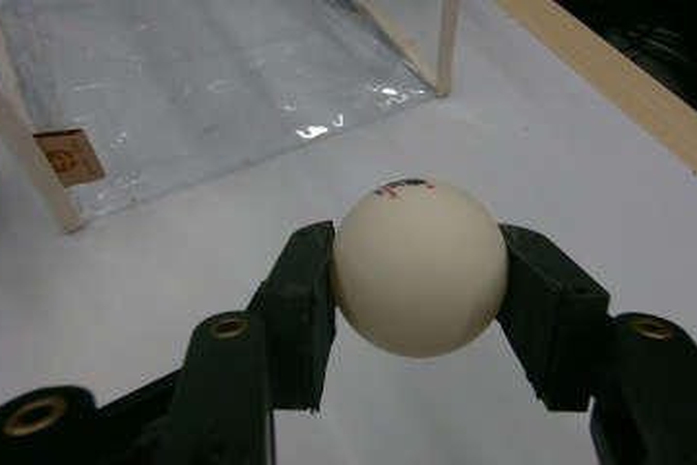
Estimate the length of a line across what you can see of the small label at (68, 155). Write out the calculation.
Real span ≈ 1.9 cm
Endpoints: (51, 165), (90, 144)
Span in the image = sqrt((90 - 51)^2 + (165 - 144)^2) = 44 px
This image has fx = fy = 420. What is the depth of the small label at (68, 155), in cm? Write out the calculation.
Distance from the camera = focal length * real span / span in the image = 420 * 1.9 / 44 = 18.1 cm
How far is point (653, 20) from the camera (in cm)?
157.8
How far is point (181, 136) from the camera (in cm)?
25.4
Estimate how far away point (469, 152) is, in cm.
27.5
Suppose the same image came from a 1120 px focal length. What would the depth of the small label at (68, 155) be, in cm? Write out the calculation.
Distance from the camera = focal length * real span / span in the image = 1120 * 1.9 / 44 = 48.4 cm
